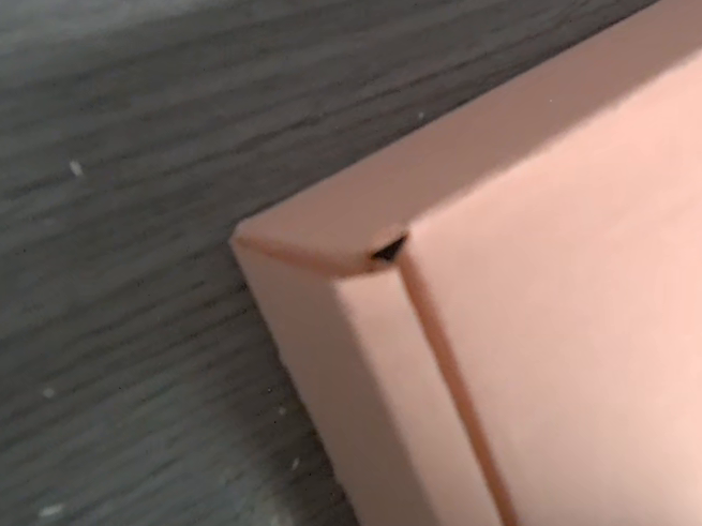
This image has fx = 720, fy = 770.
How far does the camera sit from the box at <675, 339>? The box at <675, 339> sits about 8.5 centimeters away.
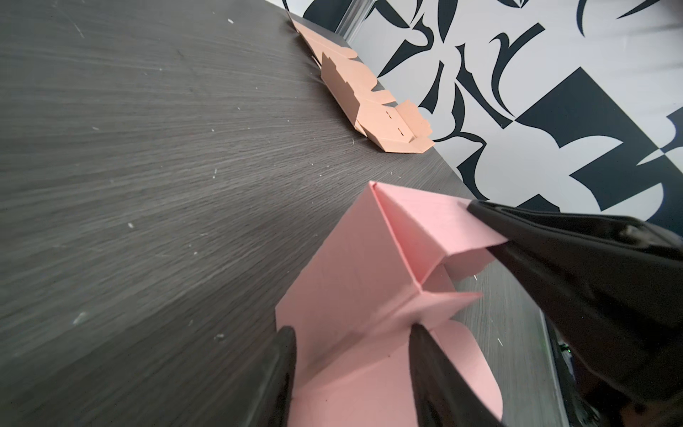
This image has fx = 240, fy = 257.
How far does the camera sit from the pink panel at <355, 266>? The pink panel at <355, 266> sits about 9.5 centimeters away.
